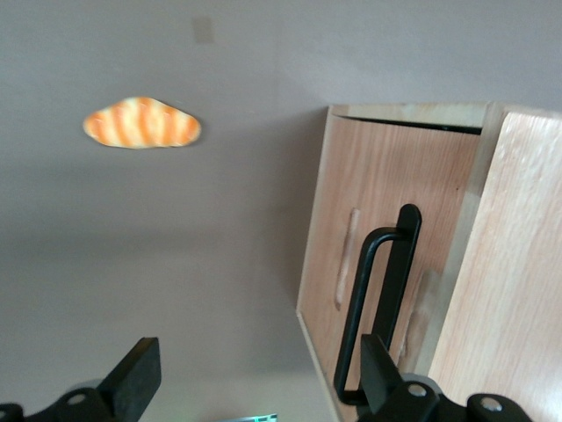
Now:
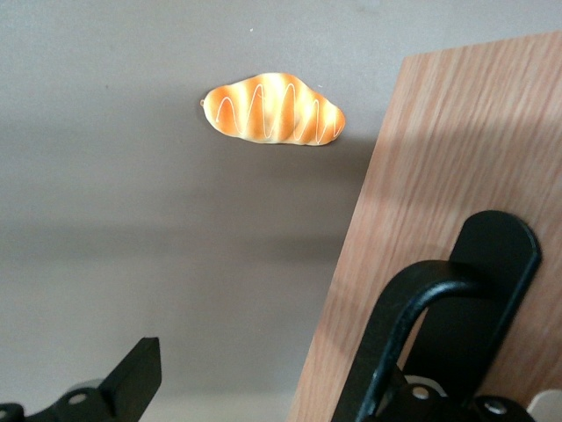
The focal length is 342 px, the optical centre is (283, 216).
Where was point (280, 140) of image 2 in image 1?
[147, 145]
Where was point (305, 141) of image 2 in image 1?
[167, 144]
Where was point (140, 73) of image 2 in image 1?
[44, 109]
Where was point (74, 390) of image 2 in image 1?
on the gripper
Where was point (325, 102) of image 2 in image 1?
[176, 114]
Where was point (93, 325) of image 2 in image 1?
[43, 293]
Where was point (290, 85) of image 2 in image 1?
[143, 105]
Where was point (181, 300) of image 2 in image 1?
[105, 271]
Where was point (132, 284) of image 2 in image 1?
[66, 260]
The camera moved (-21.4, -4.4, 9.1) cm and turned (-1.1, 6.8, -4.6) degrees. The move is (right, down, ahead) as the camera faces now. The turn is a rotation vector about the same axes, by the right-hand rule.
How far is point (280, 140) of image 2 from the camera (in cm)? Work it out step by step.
Match in image 1: (147, 145)
Lens distortion: small
With the camera's turn undone = (147, 145) rotated by (1.1, -6.8, 4.6) degrees = (104, 121)
Disparity in x = 104 - 280 = -176 px
Pixels from centre = 104 - 283 = -179 px
Depth = (focal length * move right - pixels from centre * move ahead) / disparity = (342 * (-21.4) - (-179) * 9.1) / (-176) = (-7318.8 - (-1628.9)) / (-176) = -5689.9 / (-176) = 32.3 cm
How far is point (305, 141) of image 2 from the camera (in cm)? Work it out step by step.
Match in image 1: (167, 144)
Lens distortion: small
With the camera's turn undone = (167, 144) rotated by (1.1, -6.8, 4.6) degrees = (126, 122)
Disparity in x = 126 - 305 = -179 px
Pixels from centre = 126 - 283 = -157 px
Depth = (focal length * move right - pixels from centre * move ahead) / disparity = (342 * (-21.4) - (-157) * 9.1) / (-179) = (-7318.8 - (-1428.7)) / (-179) = -5890.1 / (-179) = 32.9 cm
